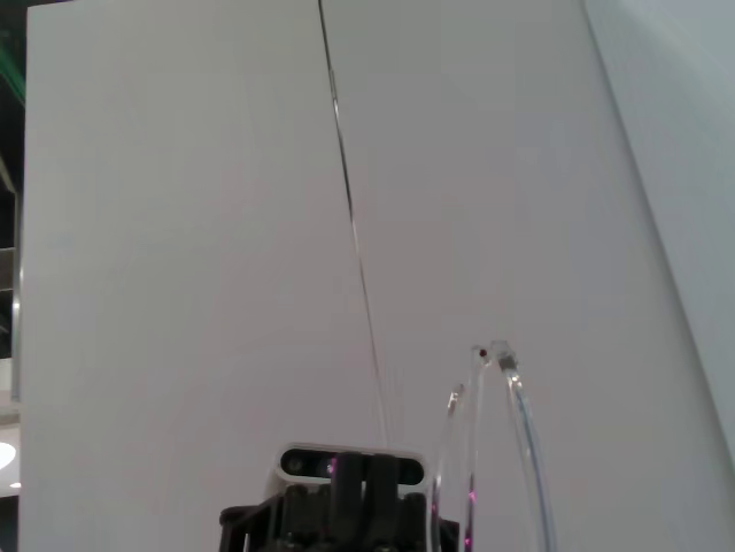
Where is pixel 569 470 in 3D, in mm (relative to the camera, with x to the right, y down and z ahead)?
(208, 208, 753)

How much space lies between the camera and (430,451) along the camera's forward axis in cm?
75.6

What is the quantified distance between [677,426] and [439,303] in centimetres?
29.1

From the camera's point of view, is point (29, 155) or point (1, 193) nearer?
point (29, 155)

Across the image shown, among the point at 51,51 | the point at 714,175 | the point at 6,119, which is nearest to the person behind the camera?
the point at 714,175

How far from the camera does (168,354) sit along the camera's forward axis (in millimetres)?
786

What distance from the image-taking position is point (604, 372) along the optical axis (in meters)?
0.788

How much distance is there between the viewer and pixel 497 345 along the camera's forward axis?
795 mm

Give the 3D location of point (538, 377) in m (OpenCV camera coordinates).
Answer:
(0.183, 0.113, 0.785)

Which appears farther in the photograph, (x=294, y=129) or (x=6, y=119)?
(x=6, y=119)

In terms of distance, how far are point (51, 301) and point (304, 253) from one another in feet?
0.964

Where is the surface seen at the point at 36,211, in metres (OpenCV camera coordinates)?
(-0.407, -0.080, 0.842)

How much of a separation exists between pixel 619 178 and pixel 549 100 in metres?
0.134

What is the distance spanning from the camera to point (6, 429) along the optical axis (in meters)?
2.099

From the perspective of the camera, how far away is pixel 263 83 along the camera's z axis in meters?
0.896

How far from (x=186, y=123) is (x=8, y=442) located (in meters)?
1.651

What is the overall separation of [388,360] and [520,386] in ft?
0.491

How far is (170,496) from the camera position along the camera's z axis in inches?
28.95

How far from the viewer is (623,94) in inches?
34.50

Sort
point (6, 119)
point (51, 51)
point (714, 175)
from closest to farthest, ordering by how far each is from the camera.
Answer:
point (714, 175), point (51, 51), point (6, 119)

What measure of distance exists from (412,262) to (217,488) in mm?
332

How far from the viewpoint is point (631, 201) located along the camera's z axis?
853mm

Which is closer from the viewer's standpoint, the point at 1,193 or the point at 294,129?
the point at 294,129
